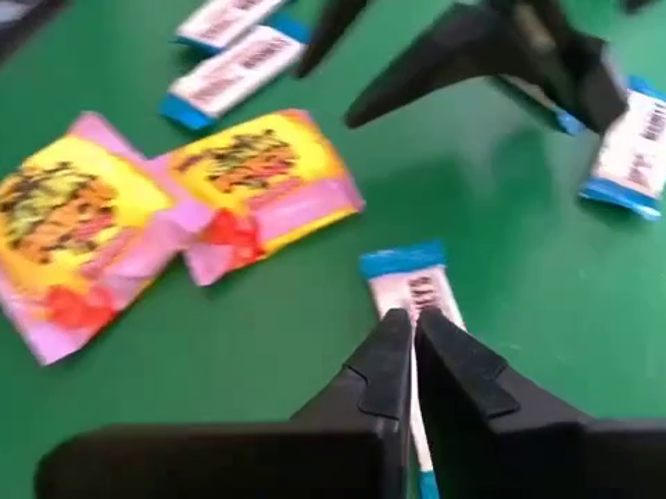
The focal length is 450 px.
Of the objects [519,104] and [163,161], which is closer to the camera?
[163,161]

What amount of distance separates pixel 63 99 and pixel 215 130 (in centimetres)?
8.7

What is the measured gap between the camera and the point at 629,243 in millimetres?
188

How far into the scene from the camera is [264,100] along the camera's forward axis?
24.2 centimetres

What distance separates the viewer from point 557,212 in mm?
198

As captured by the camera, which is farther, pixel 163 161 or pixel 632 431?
pixel 163 161

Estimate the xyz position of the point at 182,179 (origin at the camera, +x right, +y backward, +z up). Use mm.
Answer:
(-65, -201, 30)

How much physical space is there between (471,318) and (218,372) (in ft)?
0.319

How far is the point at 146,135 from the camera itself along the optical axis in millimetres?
231

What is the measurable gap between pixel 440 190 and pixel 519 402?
6.18 inches

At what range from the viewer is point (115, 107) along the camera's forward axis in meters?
0.242

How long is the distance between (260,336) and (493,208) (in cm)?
11.6

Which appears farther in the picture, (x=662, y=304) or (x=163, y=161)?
(x=163, y=161)

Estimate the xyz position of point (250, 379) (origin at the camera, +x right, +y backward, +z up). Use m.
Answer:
(-0.029, -0.164, -0.047)

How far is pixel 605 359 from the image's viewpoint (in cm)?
16.1

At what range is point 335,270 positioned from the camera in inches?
7.33

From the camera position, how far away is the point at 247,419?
0.515 ft

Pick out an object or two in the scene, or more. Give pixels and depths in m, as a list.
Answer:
- white-and-blue bar (407, 283): 0.174 m
